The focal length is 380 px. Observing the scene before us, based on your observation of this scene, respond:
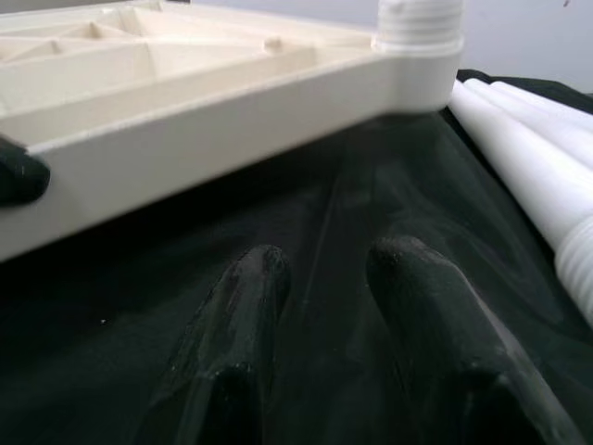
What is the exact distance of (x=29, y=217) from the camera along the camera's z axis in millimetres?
120

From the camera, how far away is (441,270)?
0.07 metres

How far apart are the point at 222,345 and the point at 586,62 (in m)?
0.61

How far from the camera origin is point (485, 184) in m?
0.20

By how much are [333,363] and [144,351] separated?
0.209ft

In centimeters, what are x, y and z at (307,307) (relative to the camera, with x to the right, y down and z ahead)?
(0.4, 3.3, 13.7)

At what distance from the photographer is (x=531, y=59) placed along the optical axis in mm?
493

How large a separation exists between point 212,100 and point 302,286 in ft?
0.26

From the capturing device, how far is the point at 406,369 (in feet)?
0.24

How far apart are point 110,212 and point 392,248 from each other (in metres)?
0.10

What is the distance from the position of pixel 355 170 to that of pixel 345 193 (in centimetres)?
2.4

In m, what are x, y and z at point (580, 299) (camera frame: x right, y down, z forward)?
(0.101, 0.029, 0.131)

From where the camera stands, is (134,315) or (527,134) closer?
(134,315)

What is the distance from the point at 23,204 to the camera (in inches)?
4.48

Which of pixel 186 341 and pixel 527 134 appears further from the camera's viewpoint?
pixel 527 134

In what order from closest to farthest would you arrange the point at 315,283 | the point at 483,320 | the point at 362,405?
the point at 483,320 → the point at 362,405 → the point at 315,283

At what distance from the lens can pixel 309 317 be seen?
0.13 m

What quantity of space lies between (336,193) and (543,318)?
4.25 inches

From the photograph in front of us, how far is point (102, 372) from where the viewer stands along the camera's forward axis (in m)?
0.12

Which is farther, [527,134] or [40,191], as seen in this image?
[527,134]

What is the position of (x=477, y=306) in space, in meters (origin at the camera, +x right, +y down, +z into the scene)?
(0.032, 0.015, 0.064)

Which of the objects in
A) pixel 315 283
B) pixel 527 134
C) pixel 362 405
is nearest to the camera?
pixel 362 405

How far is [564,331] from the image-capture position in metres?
0.13
